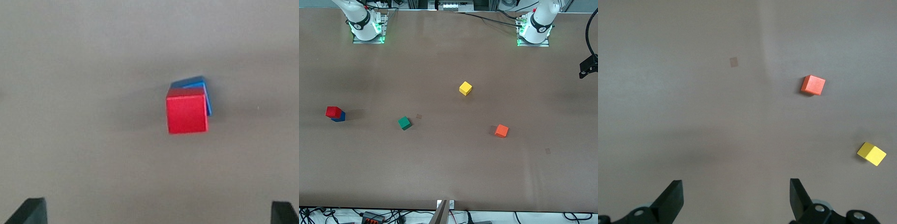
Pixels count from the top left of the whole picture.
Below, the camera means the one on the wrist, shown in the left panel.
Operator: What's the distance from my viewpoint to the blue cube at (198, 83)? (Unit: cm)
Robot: 51.4cm.
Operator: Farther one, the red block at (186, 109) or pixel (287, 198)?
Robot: Pixel (287, 198).
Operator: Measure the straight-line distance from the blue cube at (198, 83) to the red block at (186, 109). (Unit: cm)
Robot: 6.2cm.
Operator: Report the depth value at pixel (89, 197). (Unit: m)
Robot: 0.627m.
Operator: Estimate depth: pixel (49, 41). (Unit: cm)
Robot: 56.5cm.
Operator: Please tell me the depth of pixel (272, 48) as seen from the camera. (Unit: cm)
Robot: 52.9cm.
